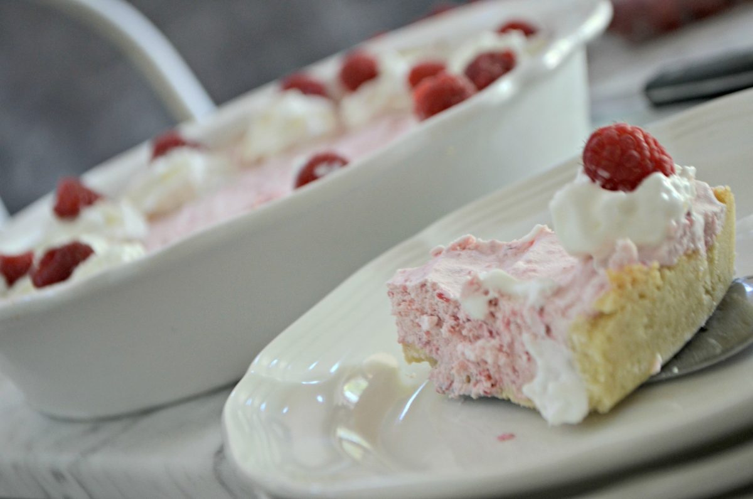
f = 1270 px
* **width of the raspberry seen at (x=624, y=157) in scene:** 0.020 m.
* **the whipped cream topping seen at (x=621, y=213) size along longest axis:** 0.035 m.
